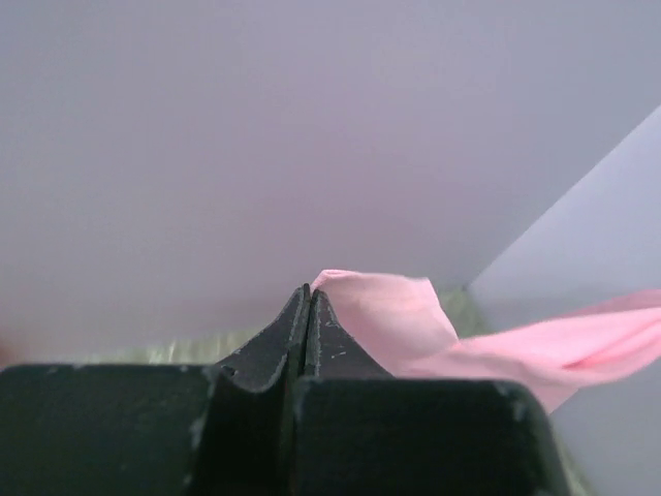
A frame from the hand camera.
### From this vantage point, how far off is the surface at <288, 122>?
390 mm from the camera.

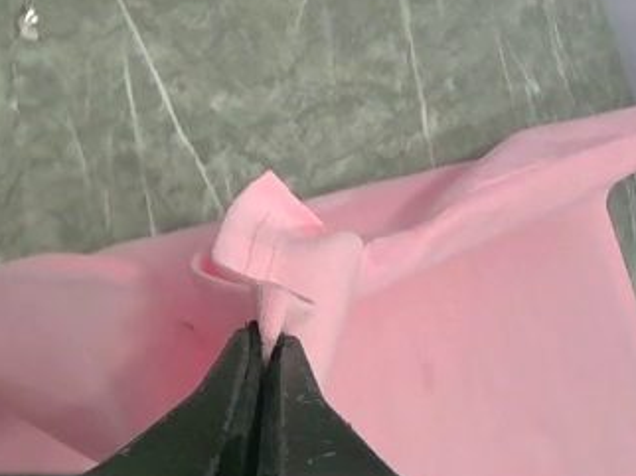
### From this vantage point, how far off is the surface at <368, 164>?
399 mm from the camera.

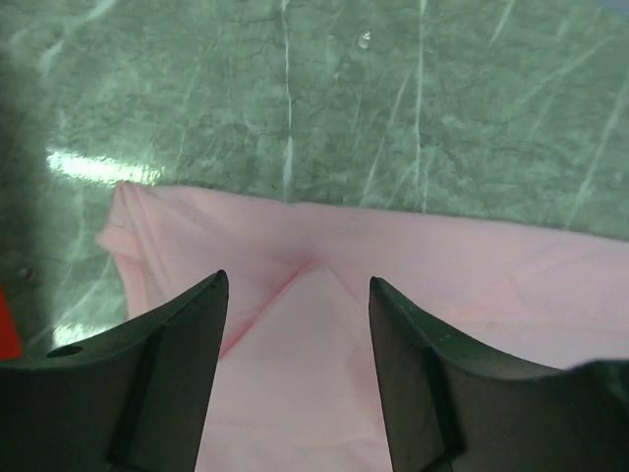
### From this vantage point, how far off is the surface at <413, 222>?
289 mm from the camera.

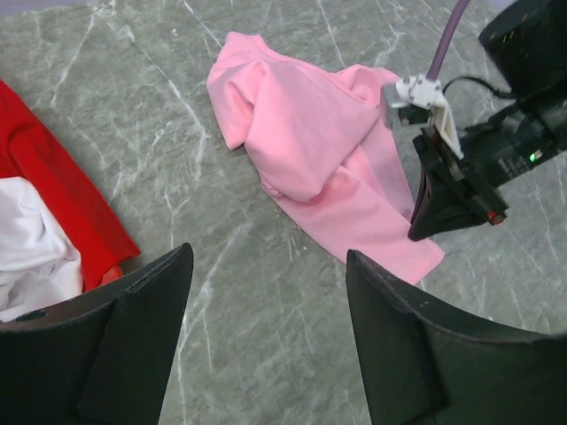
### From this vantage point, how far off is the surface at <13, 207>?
308 mm from the camera.

